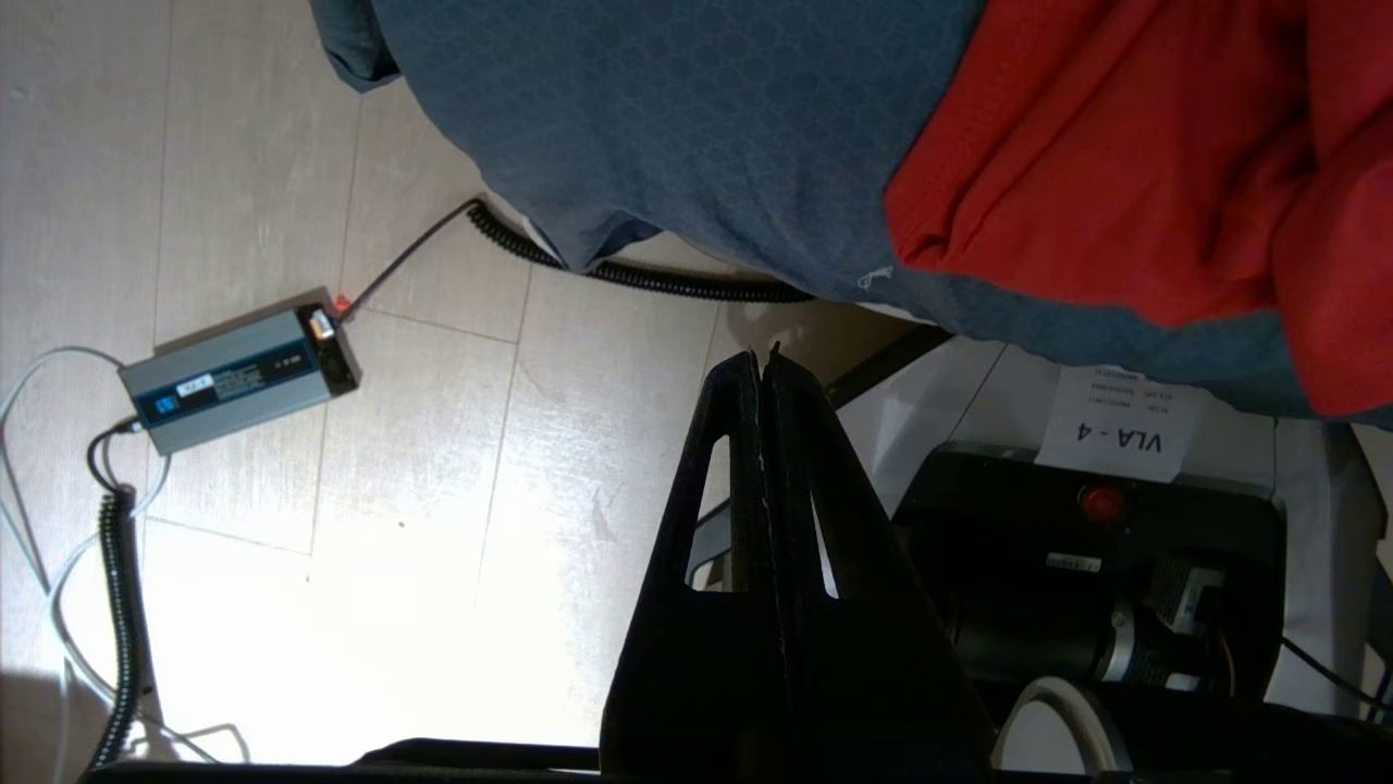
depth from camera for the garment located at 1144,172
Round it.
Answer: It's 6in away.
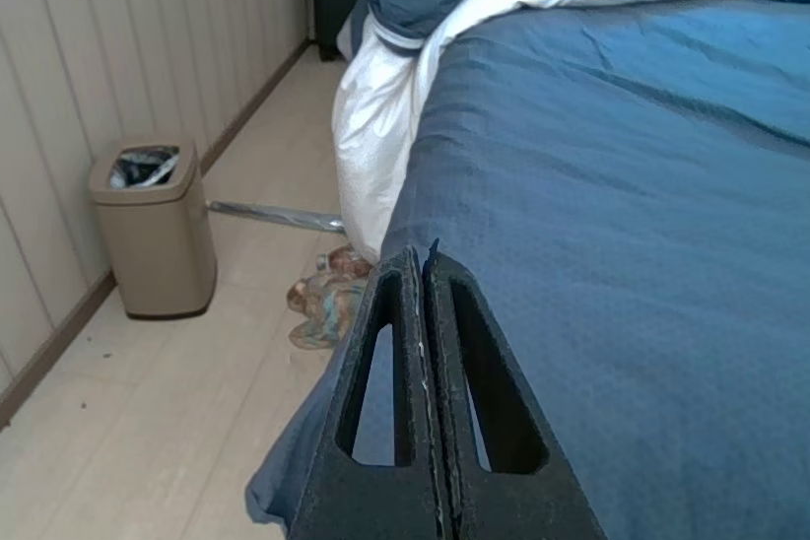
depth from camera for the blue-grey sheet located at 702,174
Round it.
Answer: It's 19in away.
